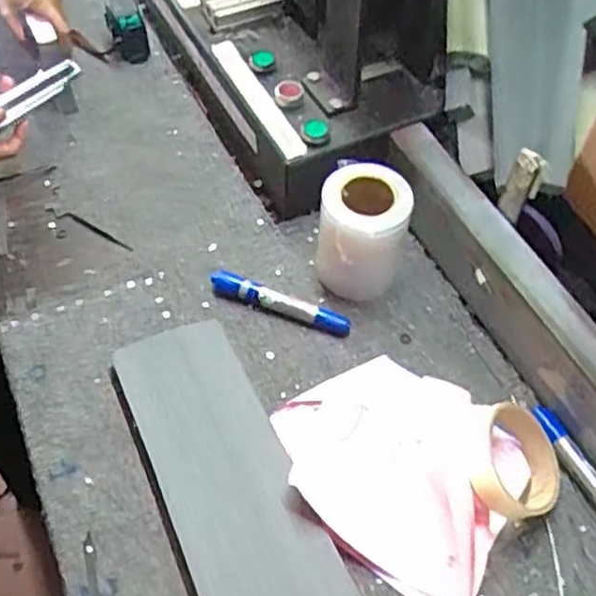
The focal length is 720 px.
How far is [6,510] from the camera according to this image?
4.615ft

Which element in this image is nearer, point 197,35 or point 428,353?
point 428,353

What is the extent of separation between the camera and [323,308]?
65.0 cm

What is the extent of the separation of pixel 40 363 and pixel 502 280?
1.335ft

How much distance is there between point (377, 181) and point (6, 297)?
0.35 m

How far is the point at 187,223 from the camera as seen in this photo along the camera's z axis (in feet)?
2.33

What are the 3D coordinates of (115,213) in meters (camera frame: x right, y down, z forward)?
(-0.186, -0.086, 0.723)

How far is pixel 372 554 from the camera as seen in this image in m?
0.53

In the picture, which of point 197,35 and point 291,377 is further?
point 197,35

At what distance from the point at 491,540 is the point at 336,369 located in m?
0.19

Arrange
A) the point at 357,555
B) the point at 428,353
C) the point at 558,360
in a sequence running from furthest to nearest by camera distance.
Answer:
the point at 428,353 > the point at 558,360 > the point at 357,555

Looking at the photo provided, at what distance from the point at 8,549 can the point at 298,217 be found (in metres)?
1.04

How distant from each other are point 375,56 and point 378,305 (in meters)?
0.26

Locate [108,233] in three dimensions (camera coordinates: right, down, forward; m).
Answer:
(-0.190, -0.065, 0.713)

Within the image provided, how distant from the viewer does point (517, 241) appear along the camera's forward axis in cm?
61.8

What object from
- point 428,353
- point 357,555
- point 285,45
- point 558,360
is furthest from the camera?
point 285,45

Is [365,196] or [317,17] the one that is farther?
[317,17]

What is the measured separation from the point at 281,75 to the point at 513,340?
350mm

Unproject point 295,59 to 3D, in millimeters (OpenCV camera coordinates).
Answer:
(-3, -240, 722)

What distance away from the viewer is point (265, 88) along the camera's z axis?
0.73m

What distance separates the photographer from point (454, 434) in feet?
1.87

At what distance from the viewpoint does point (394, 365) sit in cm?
61.2

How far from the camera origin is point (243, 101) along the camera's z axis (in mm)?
693
